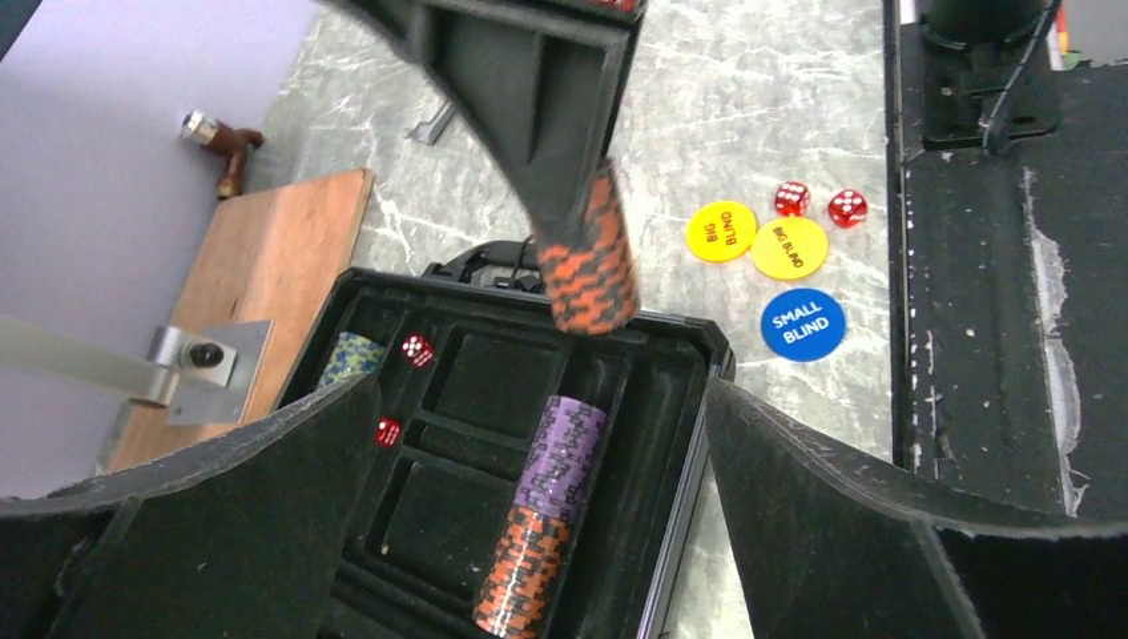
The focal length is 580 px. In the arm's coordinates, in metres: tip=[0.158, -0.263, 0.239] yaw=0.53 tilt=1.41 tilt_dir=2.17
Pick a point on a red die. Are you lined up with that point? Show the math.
Red die: at (847, 207)
Going straight down, the gripper lands at: (686, 514)
Offset right in the image ≈ 0.115 m
Offset up in the image ≈ 0.184 m
Image right, in the arm's axes = (cos(yaw), sin(yaw)) = (cos(0.53), sin(0.53)) = (0.863, 0.506)
Image up, in the arm's axes = (-sin(yaw), cos(yaw)) = (-0.506, 0.863)
Move = offset right * image right + offset up * image up = 0.115 * (0.863, 0.506) + 0.184 * (-0.506, 0.863) = (0.006, 0.217) m
New position = tip + move = (0.158, -0.263) + (0.006, 0.217) = (0.164, -0.046) m
Length of the move = sqrt(0.006^2 + 0.217^2) = 0.217 m
Lined up (within 0.02 m)? 0.217 >= 0.02, so no
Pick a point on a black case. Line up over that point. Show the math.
Black case: at (463, 402)
Going straight down, the gripper lands at: (686, 514)
Offset right in the image ≈ -0.164 m
Offset up in the image ≈ 0.097 m
Image right, in the arm's axes = (cos(yaw), sin(yaw)) = (cos(0.53), sin(0.53)) = (0.863, 0.506)
Image up, in the arm's axes = (-sin(yaw), cos(yaw)) = (-0.506, 0.863)
Move = offset right * image right + offset up * image up = -0.164 * (0.863, 0.506) + 0.097 * (-0.506, 0.863) = (-0.191, 0.001) m
New position = tip + move = (0.158, -0.263) + (-0.191, 0.001) = (-0.033, -0.262) m
Length of the move = sqrt((-0.191)^2 + 0.001^2) = 0.191 m
Already lined up (within 0.02 m)? 0.191 >= 0.02, so no
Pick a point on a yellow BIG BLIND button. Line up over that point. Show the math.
Yellow BIG BLIND button: at (722, 225)
Going straight down, the gripper lands at: (686, 514)
Offset right in the image ≈ 0.036 m
Offset up in the image ≈ 0.202 m
Image right, in the arm's axes = (cos(yaw), sin(yaw)) = (cos(0.53), sin(0.53)) = (0.863, 0.506)
Image up, in the arm's axes = (-sin(yaw), cos(yaw)) = (-0.506, 0.863)
Move = offset right * image right + offset up * image up = 0.036 * (0.863, 0.506) + 0.202 * (-0.506, 0.863) = (-0.071, 0.193) m
New position = tip + move = (0.158, -0.263) + (-0.071, 0.193) = (0.087, -0.070) m
Length of the move = sqrt((-0.071)^2 + 0.193^2) = 0.206 m
Already lined up (within 0.02 m)? 0.206 >= 0.02, so no
